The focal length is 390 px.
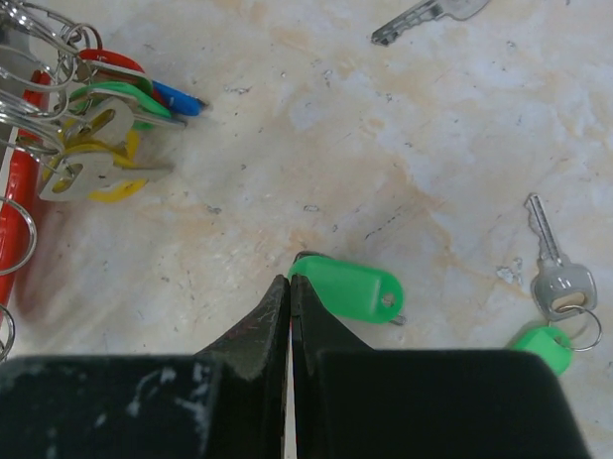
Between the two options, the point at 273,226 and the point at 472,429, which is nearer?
the point at 472,429

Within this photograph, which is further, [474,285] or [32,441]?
[474,285]

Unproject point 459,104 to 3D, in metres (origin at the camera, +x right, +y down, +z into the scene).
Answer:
(0.065, -0.053, 0.165)

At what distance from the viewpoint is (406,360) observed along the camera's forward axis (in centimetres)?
3.4

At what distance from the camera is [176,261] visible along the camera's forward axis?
172 millimetres

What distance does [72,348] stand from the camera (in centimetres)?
17.5

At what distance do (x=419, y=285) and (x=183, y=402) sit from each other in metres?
0.146

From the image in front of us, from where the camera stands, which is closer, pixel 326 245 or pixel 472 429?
pixel 472 429

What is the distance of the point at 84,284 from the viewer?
0.175 m

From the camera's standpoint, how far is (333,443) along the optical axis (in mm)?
31

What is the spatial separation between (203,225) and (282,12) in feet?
0.329

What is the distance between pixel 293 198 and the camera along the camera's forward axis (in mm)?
169

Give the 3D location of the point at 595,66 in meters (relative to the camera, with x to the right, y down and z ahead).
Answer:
(0.121, -0.068, 0.162)

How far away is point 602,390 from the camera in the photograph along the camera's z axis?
0.159 meters

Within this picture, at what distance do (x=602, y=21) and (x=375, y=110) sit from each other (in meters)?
0.100

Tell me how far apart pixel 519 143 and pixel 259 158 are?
0.111m

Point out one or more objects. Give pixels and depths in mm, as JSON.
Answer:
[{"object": "green tag", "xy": [348, 285], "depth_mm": 158}, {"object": "table", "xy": [403, 139], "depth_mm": 166}]

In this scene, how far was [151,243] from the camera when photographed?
6.81 inches
